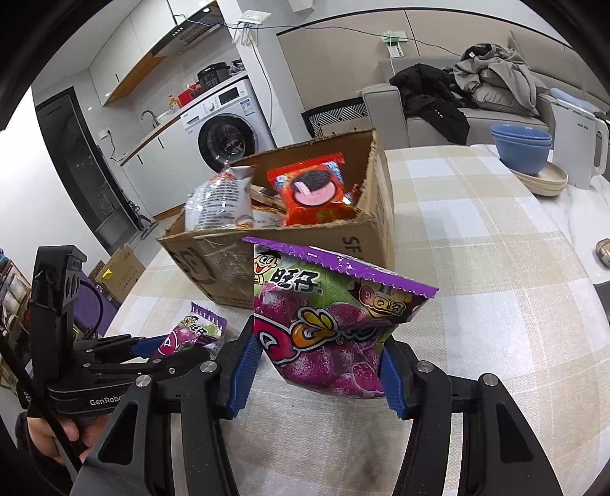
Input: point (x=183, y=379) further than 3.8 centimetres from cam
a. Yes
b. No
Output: a. Yes
